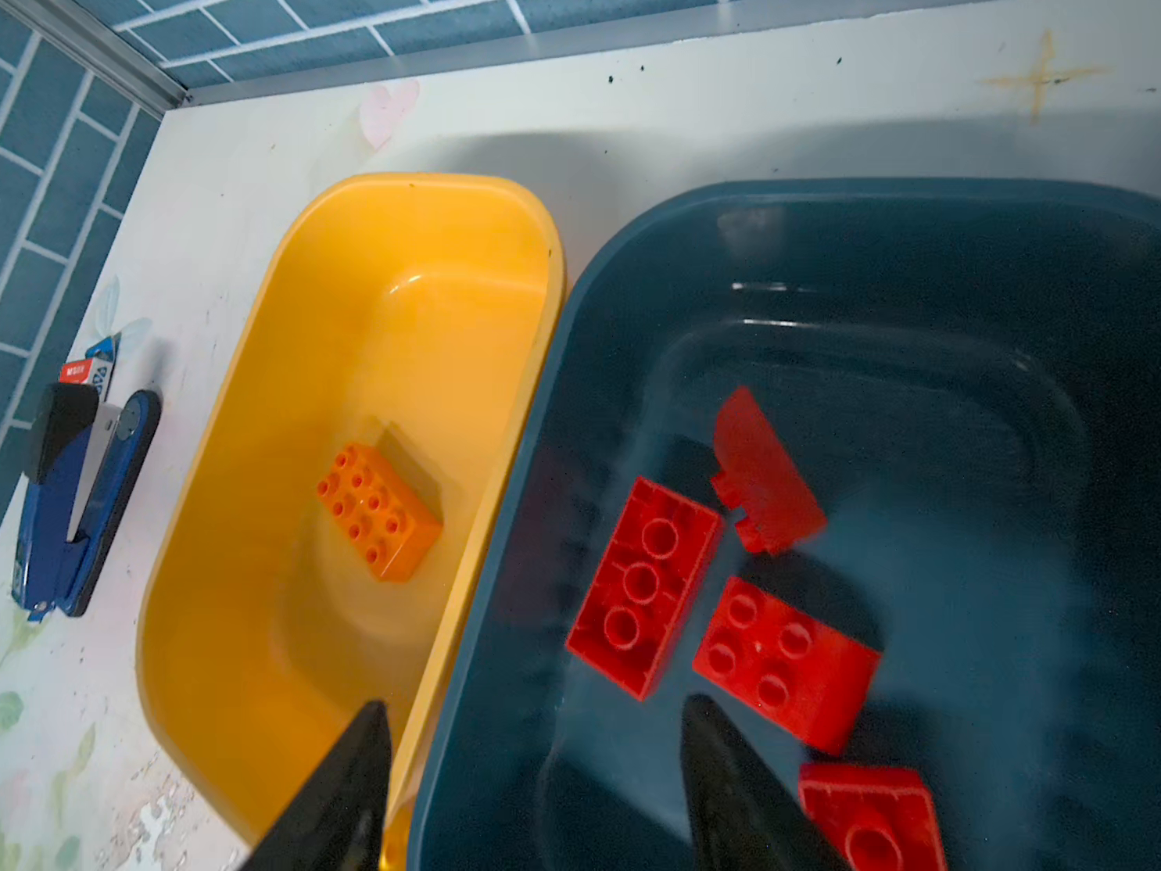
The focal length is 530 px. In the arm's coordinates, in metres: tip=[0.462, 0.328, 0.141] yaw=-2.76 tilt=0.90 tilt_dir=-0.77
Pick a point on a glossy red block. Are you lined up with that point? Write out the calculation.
Glossy red block: at (665, 536)
Spot straight below the gripper: (658, 670)
Gap right in the image ≈ 0.007 m
Gap up in the image ≈ 0.041 m
Image right, in the arm's axes = (cos(yaw), sin(yaw)) = (cos(-2.76), sin(-2.76)) = (-0.928, -0.372)
Image up, in the arm's axes = (-sin(yaw), cos(yaw)) = (0.372, -0.928)
Move = gap right * image right + gap up * image up = 0.007 * (-0.928, -0.372) + 0.041 * (0.372, -0.928) = (0.009, -0.041) m
Goal = tip + move = (0.462, 0.328) + (0.009, -0.041) = (0.471, 0.287) m
Distance to move = sqrt(0.009^2 + (-0.041)^2) = 0.042 m
Lined up (within 0.02 m)? 0.042 >= 0.02, so no
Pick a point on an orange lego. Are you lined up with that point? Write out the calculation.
Orange lego: at (373, 504)
Spot straight below the gripper: (658, 670)
Gap right in the image ≈ -0.128 m
Gap up in the image ≈ 0.063 m
Image right, in the arm's axes = (cos(yaw), sin(yaw)) = (cos(-2.76), sin(-2.76)) = (-0.928, -0.372)
Image up, in the arm's axes = (-sin(yaw), cos(yaw)) = (0.372, -0.928)
Move = gap right * image right + gap up * image up = -0.128 * (-0.928, -0.372) + 0.063 * (0.372, -0.928) = (0.142, -0.011) m
Goal = tip + move = (0.462, 0.328) + (0.142, -0.011) = (0.604, 0.317) m
Distance to move = sqrt(0.142^2 + (-0.011)^2) = 0.142 m
Lined up (within 0.02 m)? 0.142 >= 0.02, so no
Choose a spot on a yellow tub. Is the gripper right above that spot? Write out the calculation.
Yellow tub: at (399, 328)
Spot straight below the gripper: (658, 670)
Gap right in the image ≈ -0.134 m
Gap up in the image ≈ 0.159 m
Image right, in the arm's axes = (cos(yaw), sin(yaw)) = (cos(-2.76), sin(-2.76)) = (-0.928, -0.372)
Image up, in the arm's axes = (-sin(yaw), cos(yaw)) = (0.372, -0.928)
Move = gap right * image right + gap up * image up = -0.134 * (-0.928, -0.372) + 0.159 * (0.372, -0.928) = (0.184, -0.098) m
Goal = tip + move = (0.462, 0.328) + (0.184, -0.098) = (0.646, 0.230) m
Distance to move = sqrt(0.184^2 + (-0.098)^2) = 0.208 m
Lined up (within 0.02 m)? 0.208 >= 0.02, so no
